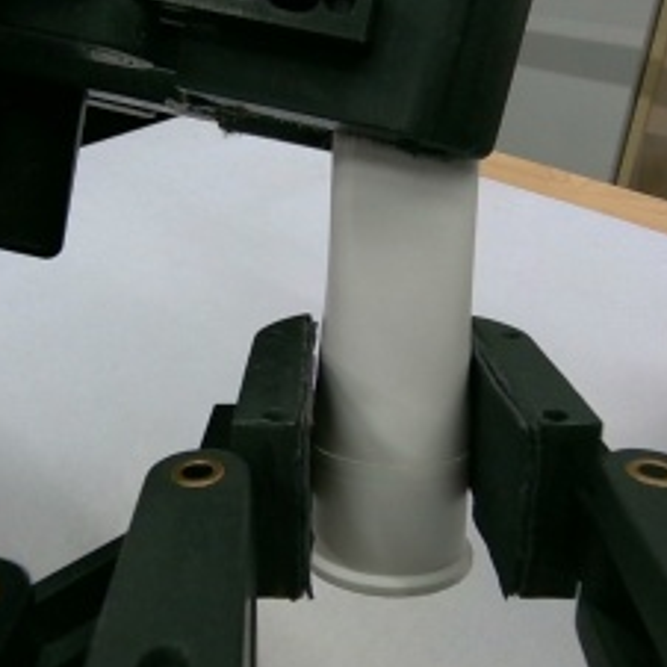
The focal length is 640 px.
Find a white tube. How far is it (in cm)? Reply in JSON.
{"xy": [394, 379], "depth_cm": 8.1}
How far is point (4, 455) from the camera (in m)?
0.247
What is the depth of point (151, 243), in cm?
38.3
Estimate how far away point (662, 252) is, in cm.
36.5
